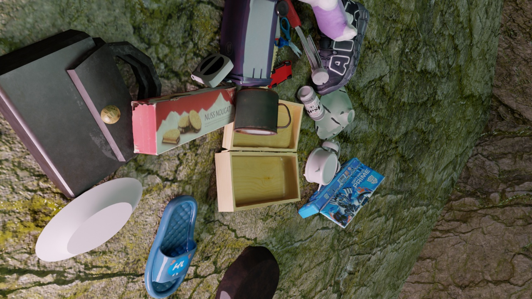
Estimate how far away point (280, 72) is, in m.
0.850
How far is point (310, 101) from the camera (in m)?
0.959
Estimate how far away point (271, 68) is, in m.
0.781
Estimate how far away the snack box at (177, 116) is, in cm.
63.1
